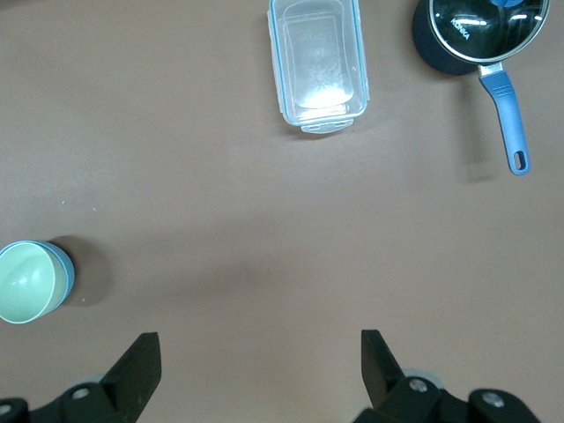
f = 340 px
Prompt: is the camera less than 78 centimetres away from the blue bowl at (70, 270)
Yes or no?
Response: yes

Prompt: Looking at this photo, what's the depth of point (356, 392), in cm?
Response: 64.8 centimetres from the camera.

Prompt: What is the depth value of point (340, 245), in cm?
Response: 62.2 centimetres from the camera.

